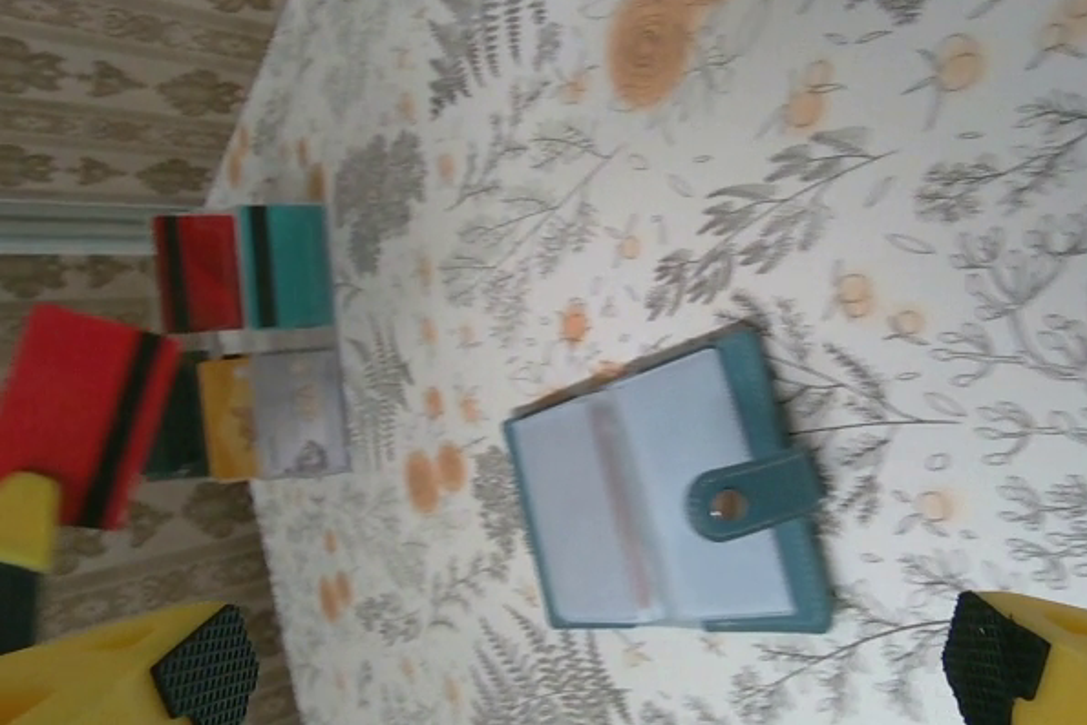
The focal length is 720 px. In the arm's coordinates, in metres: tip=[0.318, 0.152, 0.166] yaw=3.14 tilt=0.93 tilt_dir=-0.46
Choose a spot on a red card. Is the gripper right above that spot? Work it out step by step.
Red card: at (86, 388)
Spot straight below the gripper: (1026, 458)
Offset right in the picture ≈ -0.284 m
Offset up in the picture ≈ 0.014 m
Picture right, in the arm's axes = (cos(yaw), sin(yaw)) = (cos(3.14), sin(3.14)) = (-1.000, 0.002)
Picture up, in the arm's axes = (-sin(yaw), cos(yaw)) = (-0.002, -1.000)
Move = offset right · picture right + offset up · picture up = -0.284 · (-1.000, 0.002) + 0.014 · (-0.002, -1.000) = (0.284, -0.015) m
Goal = tip + move = (0.318, 0.152) + (0.284, -0.015) = (0.602, 0.137) m
Length of the move = √(0.284² + (-0.015)²) = 0.284 m
Lined up (within 0.02 m)? 0.284 ≥ 0.02, so no
